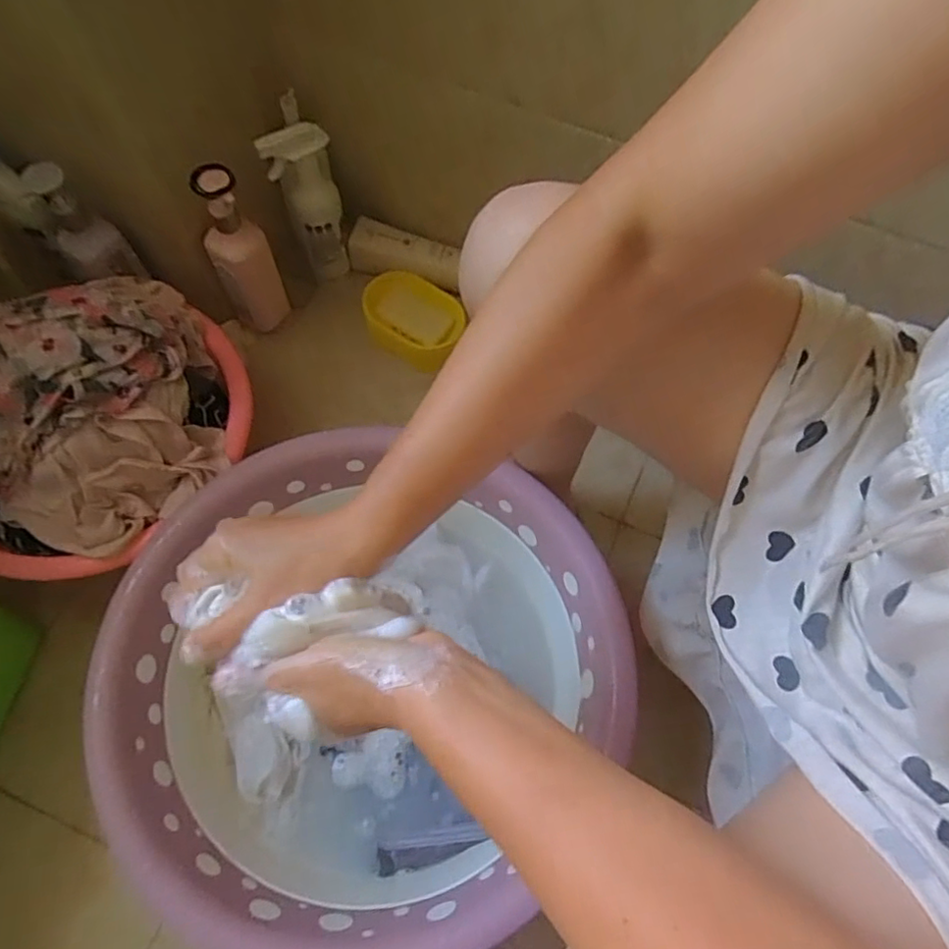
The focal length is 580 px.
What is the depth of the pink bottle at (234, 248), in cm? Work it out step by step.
Opposite edges: (197, 166), (276, 330)
Real size ≈ 24.3 cm
Size in the image = √((276 - 197)² + (330 - 166)²) = 182 px
Depth = focal length × real size / size in the image = 580 × 24.3 / 182 = 77.4 cm
